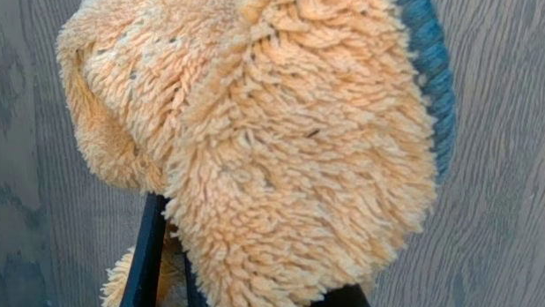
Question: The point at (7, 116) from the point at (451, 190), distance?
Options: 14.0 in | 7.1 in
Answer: 14.0 in

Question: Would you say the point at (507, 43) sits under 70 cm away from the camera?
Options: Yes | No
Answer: Yes

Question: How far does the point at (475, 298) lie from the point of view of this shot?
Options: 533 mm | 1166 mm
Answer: 533 mm

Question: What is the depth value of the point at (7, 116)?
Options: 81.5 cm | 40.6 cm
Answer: 40.6 cm

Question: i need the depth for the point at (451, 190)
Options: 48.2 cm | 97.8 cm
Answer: 48.2 cm

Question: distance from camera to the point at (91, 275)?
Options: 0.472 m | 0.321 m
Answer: 0.472 m

